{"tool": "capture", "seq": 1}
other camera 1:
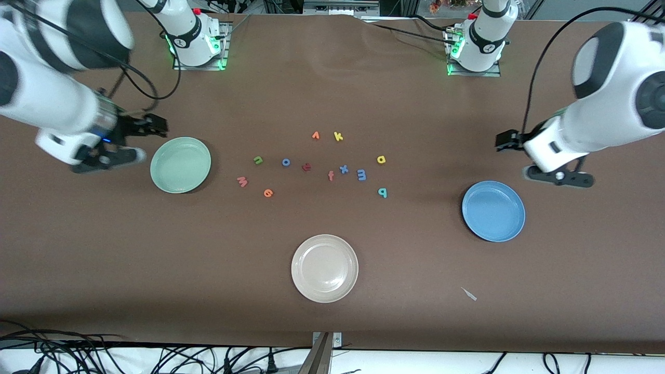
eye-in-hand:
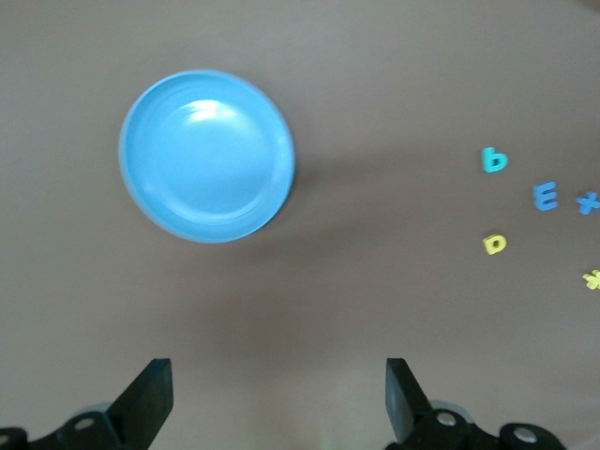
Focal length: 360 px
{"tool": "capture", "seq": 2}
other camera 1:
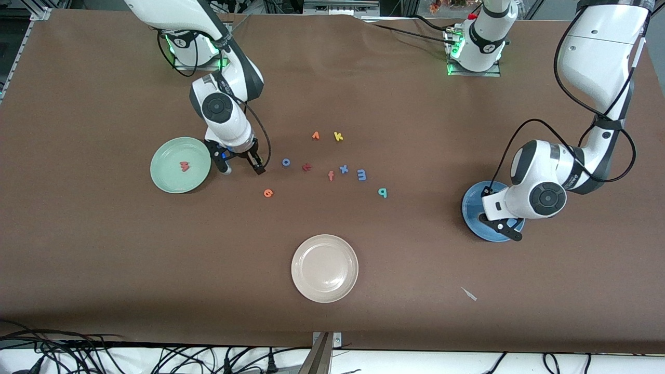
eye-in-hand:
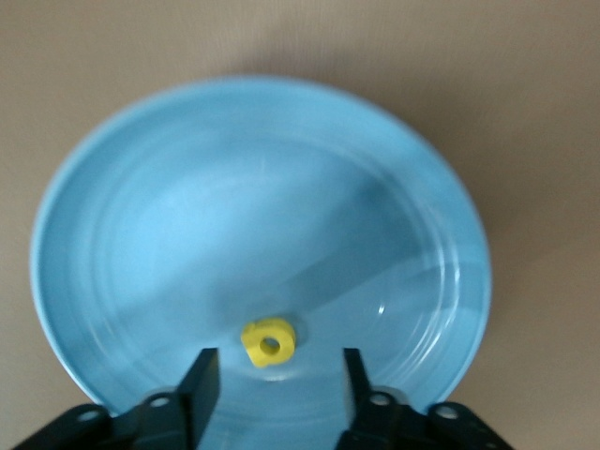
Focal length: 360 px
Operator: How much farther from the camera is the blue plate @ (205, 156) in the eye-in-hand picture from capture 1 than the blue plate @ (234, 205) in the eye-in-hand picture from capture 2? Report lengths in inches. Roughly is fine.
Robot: 11
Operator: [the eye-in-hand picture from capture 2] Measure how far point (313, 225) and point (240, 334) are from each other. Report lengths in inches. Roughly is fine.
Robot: 3
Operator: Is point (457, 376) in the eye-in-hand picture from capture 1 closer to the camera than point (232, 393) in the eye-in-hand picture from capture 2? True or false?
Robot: false
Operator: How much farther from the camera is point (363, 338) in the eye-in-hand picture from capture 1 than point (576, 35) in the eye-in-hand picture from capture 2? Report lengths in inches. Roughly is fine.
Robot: 15
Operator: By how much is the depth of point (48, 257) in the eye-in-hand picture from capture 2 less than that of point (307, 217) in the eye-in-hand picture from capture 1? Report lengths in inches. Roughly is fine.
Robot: 12
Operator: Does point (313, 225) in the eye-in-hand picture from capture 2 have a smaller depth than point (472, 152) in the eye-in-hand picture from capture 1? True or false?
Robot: true
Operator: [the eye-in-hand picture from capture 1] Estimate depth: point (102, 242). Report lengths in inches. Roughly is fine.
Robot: 18
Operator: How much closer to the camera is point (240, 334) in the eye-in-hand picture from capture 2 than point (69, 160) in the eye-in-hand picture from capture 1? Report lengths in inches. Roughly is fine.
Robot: 10
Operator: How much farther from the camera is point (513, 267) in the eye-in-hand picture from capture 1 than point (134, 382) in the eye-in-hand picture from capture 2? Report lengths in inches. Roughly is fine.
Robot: 13
